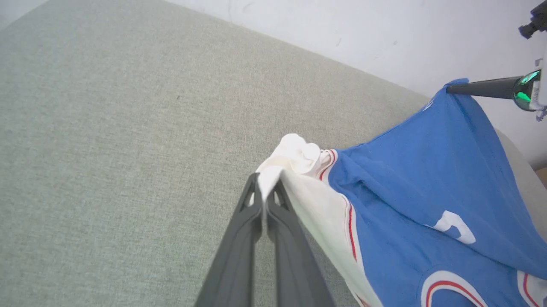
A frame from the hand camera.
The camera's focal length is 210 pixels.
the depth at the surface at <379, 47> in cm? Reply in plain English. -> I'd say 52.1 cm.
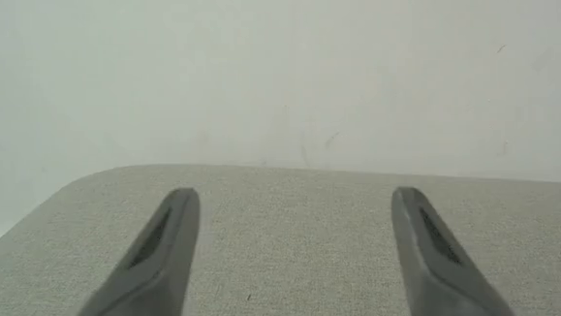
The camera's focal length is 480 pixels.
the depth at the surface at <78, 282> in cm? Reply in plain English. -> I'd say 37.1 cm.
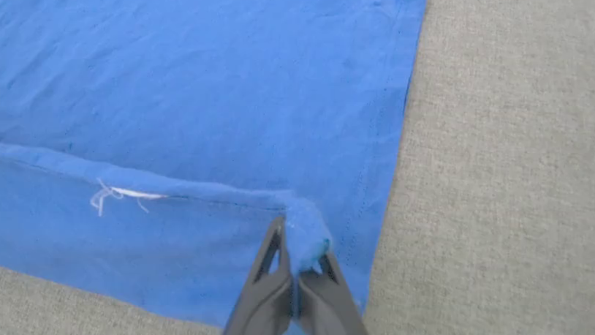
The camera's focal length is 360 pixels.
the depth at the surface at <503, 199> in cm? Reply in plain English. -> I'd say 19.6 cm.
